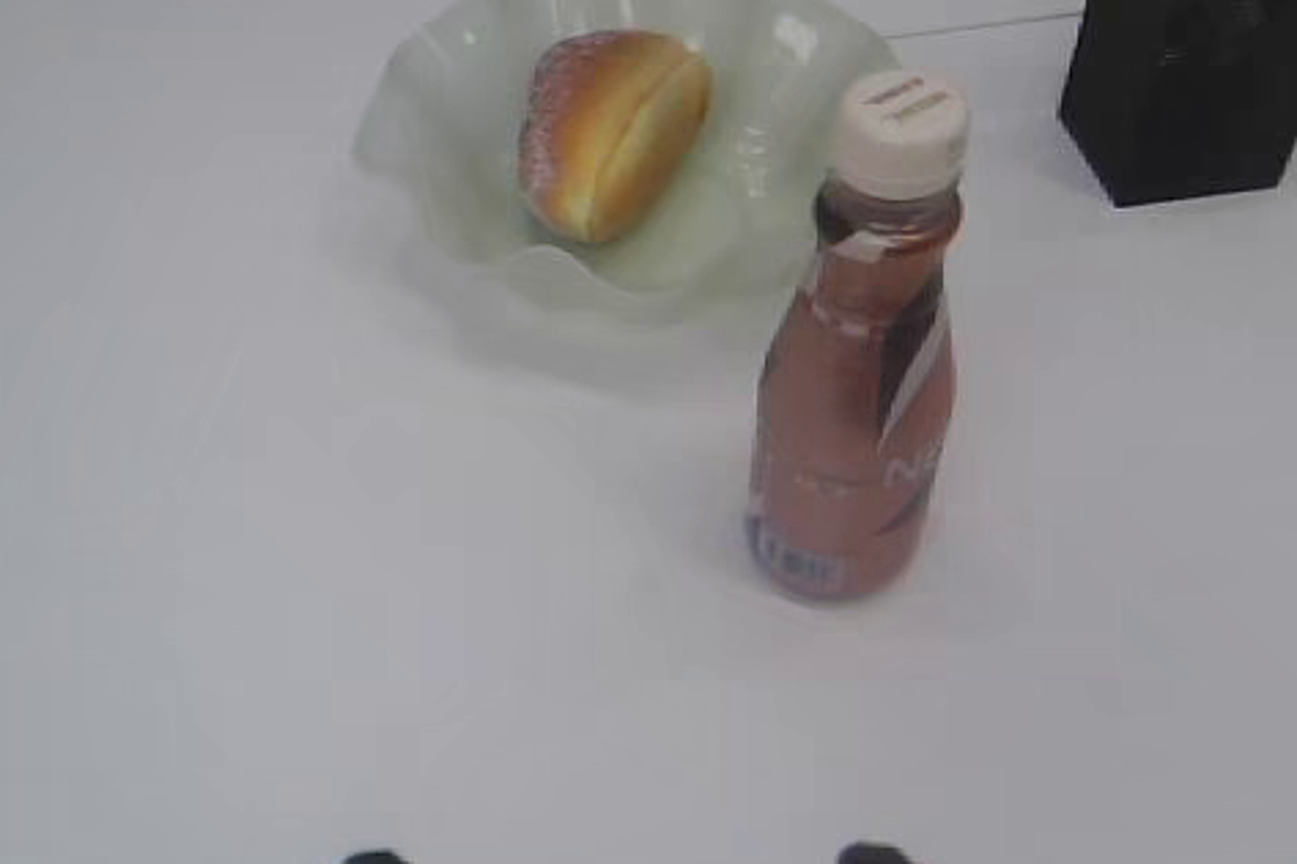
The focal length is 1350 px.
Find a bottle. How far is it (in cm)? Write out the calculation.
Location: (859, 360)
Edges: (786, 318), (952, 357)
Apparent span = √((952 − 786)² + (357 − 318)²) = 171 px
True span ≈ 4.6 cm
Depth = focal length × true span ÷ apparent span = 1350 × 4.6 ÷ 171 = 36.3 cm
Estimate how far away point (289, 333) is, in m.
0.514
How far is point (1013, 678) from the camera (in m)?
0.409
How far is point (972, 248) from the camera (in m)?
0.531
